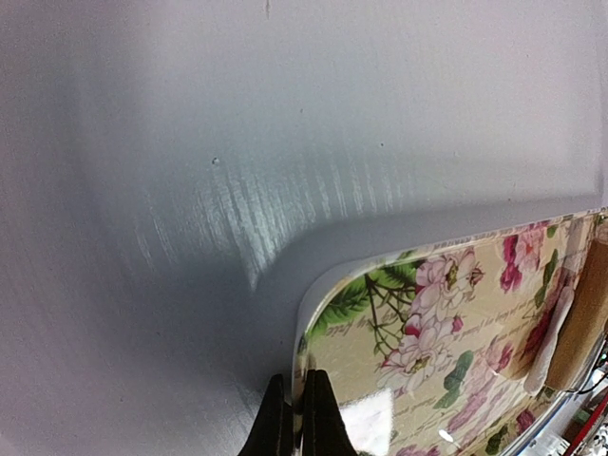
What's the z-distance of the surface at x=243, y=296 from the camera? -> approximately 0.083 metres
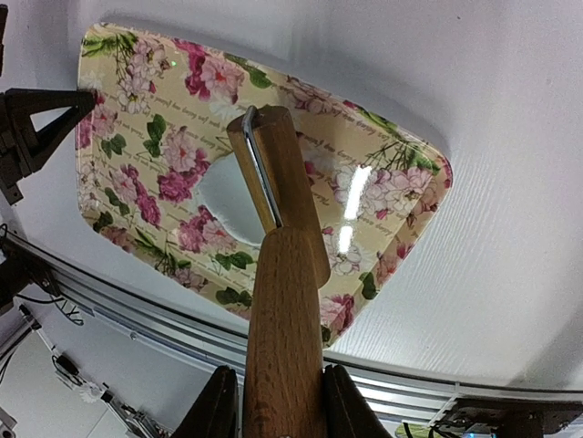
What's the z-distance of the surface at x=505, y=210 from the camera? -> approximately 0.177 metres
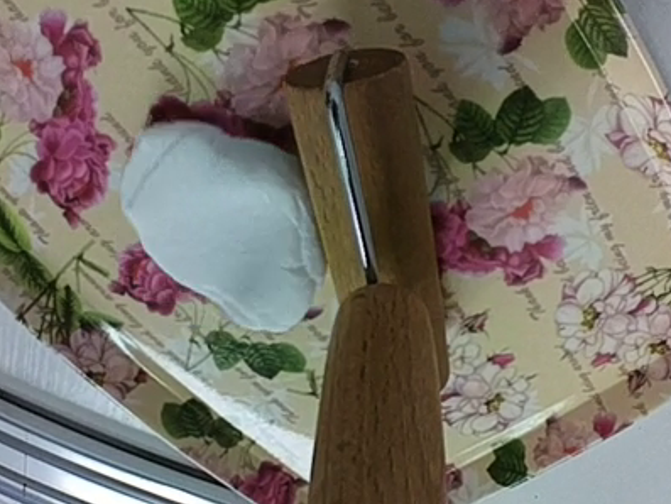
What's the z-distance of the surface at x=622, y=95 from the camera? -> approximately 0.155 metres
